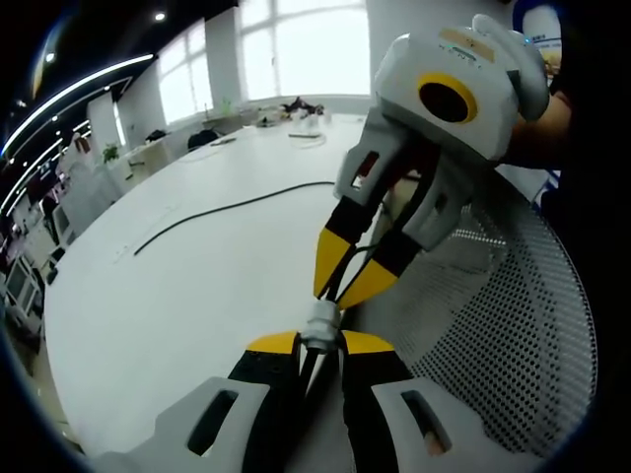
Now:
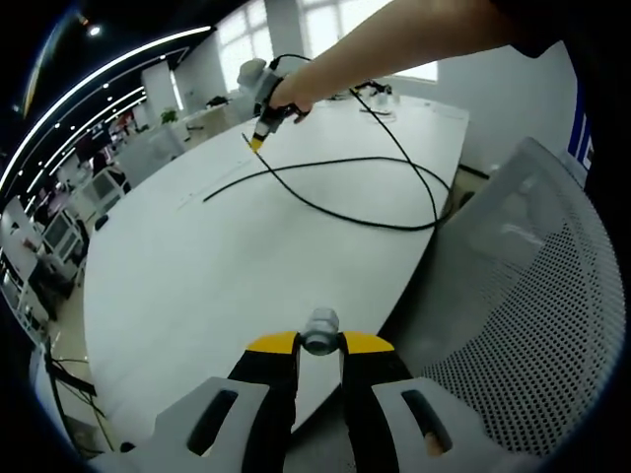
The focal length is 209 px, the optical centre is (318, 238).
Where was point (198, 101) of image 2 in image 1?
[139, 136]
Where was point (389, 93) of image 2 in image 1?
[321, 113]
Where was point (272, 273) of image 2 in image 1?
[202, 329]
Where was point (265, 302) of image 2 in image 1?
[200, 359]
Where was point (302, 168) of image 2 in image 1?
[227, 208]
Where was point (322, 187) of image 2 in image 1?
[246, 228]
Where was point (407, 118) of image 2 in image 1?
[338, 138]
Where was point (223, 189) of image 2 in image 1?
[154, 239]
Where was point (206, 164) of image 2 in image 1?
[140, 209]
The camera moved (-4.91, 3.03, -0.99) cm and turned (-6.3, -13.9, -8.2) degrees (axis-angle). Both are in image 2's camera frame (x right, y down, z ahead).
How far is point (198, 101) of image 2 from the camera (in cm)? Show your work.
In image 1: (139, 136)
Lens distortion: too large to triangulate
Estimated depth ≈ 375.2 cm
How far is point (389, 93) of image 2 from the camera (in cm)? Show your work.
In image 1: (321, 113)
Lens distortion: too large to triangulate
Estimated depth ≈ 126.8 cm
